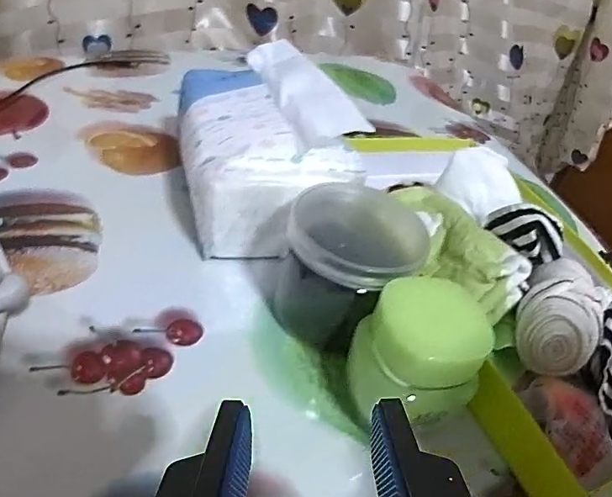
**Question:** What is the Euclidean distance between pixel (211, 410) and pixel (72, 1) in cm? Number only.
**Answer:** 54.9

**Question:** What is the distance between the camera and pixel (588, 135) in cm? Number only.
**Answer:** 95.4

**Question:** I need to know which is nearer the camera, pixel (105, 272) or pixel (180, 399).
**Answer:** pixel (180, 399)

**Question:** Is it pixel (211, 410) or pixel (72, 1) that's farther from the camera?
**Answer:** pixel (72, 1)

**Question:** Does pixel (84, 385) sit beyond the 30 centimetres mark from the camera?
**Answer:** nope

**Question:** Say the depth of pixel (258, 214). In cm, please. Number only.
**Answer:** 27.8

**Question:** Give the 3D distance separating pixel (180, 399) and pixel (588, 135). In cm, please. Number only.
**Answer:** 102.6

